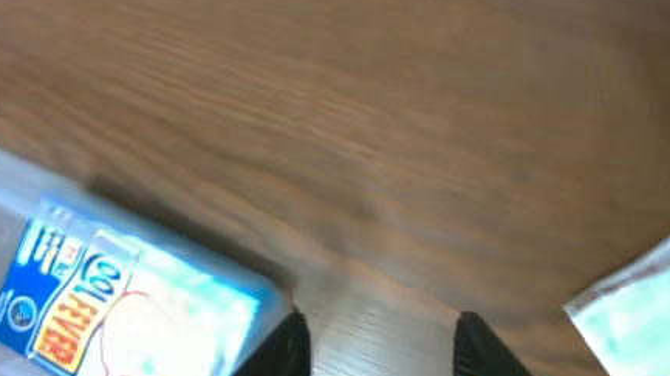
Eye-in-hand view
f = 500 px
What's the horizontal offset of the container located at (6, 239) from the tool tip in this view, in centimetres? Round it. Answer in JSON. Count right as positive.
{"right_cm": -28}
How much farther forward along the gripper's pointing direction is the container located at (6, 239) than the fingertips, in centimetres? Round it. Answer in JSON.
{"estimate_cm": 24}
